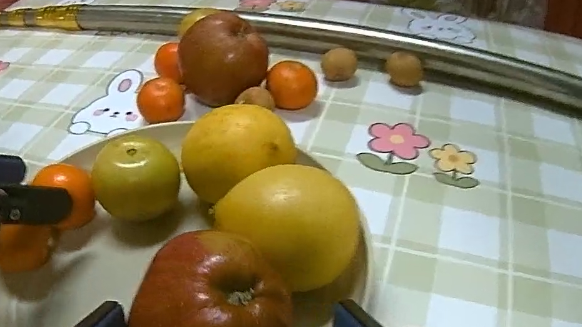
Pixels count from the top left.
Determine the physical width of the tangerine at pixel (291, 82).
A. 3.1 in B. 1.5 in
B. 1.5 in

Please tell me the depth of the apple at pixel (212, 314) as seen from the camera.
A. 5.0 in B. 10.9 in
A. 5.0 in

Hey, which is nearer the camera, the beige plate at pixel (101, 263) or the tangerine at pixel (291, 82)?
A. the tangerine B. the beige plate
B. the beige plate

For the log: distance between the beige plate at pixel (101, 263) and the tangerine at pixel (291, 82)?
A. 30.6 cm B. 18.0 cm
B. 18.0 cm

